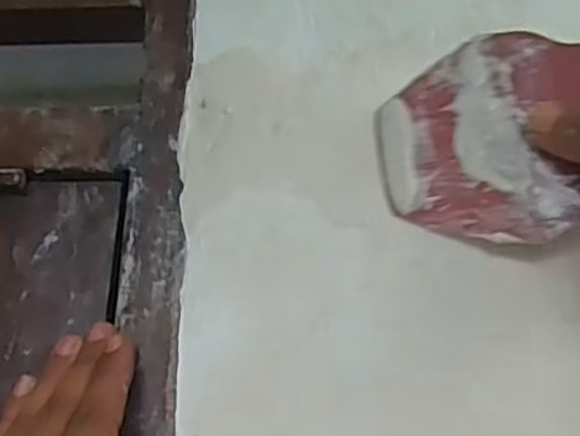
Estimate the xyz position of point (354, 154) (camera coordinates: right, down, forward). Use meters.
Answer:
(0.030, -0.030, 0.343)

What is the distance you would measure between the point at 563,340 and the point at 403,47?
0.16 metres

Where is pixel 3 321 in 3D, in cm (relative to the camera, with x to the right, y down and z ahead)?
(-14.2, 5.1, 36.1)

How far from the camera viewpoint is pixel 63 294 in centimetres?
36.6

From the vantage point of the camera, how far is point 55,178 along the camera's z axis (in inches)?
15.28

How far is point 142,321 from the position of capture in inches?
13.82

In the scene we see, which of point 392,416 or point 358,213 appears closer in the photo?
point 392,416

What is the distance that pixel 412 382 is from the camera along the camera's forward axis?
0.30 m

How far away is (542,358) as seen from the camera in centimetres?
30.3

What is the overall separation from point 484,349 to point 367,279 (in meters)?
0.06

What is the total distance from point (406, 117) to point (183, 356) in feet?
0.49

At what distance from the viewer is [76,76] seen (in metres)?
0.53

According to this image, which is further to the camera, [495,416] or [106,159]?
[106,159]

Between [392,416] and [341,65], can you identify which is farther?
[341,65]

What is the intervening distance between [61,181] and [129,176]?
38 millimetres

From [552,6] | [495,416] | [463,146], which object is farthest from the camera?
[552,6]

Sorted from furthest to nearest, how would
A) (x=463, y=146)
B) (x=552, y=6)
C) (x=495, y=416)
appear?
(x=552, y=6)
(x=463, y=146)
(x=495, y=416)

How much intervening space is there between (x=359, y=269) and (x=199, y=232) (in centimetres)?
7.4

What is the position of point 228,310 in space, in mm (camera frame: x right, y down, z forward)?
(-27, 40, 317)

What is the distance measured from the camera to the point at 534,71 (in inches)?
12.97

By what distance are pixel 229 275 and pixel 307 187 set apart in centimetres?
5.4

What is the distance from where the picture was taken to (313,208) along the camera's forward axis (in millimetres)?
333

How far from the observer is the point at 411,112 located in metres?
0.34
